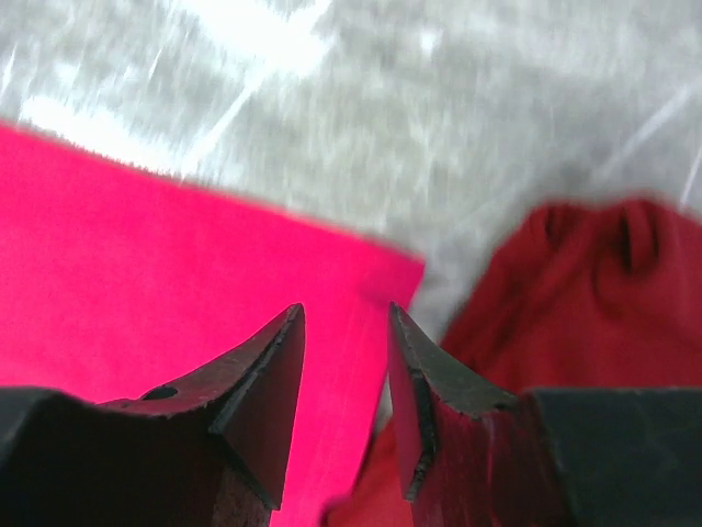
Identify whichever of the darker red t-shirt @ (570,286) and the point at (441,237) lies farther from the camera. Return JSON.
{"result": "point at (441,237)"}
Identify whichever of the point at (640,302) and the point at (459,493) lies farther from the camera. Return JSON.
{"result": "point at (640,302)"}
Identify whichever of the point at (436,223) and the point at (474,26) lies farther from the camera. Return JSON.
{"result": "point at (436,223)"}
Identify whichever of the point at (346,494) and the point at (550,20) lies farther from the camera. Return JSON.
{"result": "point at (346,494)"}
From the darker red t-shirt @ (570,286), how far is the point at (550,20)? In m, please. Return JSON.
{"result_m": 0.089}
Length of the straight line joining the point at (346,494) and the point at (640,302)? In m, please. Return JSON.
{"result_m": 0.148}
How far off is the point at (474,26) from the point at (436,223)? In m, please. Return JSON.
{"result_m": 0.069}
